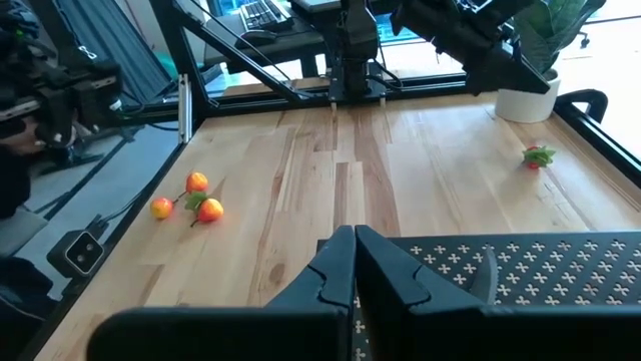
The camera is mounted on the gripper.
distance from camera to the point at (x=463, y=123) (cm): 60.1
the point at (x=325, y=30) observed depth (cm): 95.3
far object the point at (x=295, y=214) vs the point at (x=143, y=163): point at (x=143, y=163)
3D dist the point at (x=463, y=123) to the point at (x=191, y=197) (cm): 49.1
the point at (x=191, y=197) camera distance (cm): 49.8
